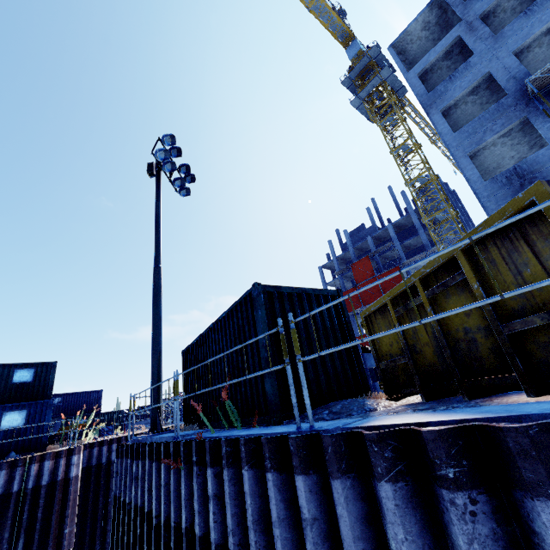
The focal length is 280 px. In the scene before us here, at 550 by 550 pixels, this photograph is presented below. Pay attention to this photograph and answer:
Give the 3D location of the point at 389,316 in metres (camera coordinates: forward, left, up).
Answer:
(4.70, -1.96, -0.71)

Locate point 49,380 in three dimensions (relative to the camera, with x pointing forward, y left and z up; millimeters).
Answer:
(17812, 14612, -6819)

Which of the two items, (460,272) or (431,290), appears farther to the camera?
(431,290)

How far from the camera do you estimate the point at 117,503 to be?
737 cm

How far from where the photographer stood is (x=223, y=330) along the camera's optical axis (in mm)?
7016

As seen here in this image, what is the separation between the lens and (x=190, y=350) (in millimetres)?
9234

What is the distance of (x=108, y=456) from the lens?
1736 centimetres

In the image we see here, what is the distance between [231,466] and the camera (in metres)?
3.79

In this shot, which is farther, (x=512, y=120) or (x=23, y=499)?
(x=512, y=120)

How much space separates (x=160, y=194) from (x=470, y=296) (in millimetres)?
12112

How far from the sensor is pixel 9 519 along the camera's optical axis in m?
11.5

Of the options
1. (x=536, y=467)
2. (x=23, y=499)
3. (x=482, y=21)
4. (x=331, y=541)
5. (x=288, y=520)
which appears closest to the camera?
(x=536, y=467)

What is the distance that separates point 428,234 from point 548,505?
47.1 meters

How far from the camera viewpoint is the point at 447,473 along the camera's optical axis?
1852mm

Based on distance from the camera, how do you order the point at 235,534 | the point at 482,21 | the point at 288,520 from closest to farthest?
the point at 288,520 < the point at 235,534 < the point at 482,21

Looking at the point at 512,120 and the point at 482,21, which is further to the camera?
the point at 482,21

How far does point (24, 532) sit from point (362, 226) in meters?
60.1

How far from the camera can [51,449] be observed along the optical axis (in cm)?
1600

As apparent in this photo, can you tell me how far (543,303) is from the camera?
8.05 feet

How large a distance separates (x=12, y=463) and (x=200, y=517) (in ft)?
46.2

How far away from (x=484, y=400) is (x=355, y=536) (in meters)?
1.97

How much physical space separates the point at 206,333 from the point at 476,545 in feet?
23.1

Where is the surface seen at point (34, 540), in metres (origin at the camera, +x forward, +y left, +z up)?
(11.62, 10.15, -11.24)
